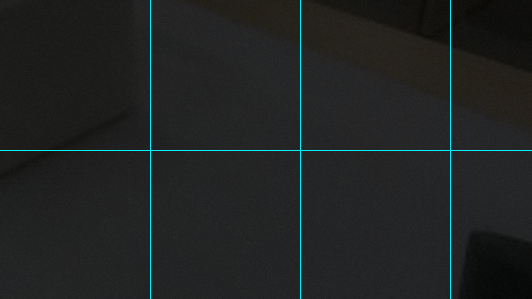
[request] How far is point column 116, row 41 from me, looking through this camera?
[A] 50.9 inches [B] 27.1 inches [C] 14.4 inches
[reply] [C]
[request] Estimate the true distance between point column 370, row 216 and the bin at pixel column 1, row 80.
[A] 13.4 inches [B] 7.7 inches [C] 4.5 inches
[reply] [B]
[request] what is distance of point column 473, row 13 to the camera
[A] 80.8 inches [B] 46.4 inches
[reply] [A]
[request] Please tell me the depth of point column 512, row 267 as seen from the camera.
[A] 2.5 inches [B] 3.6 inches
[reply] [B]
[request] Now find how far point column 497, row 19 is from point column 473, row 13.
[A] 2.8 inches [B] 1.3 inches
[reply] [A]
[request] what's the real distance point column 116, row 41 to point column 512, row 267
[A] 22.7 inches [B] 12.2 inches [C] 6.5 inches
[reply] [B]
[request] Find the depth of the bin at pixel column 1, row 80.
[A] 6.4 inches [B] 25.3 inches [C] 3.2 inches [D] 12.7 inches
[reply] [D]
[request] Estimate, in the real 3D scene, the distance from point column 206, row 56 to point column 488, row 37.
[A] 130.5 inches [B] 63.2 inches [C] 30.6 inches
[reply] [B]
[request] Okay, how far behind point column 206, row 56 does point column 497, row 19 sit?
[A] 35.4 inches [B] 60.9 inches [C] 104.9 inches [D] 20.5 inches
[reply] [B]
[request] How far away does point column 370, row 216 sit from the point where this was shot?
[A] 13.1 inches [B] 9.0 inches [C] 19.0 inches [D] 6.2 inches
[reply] [A]
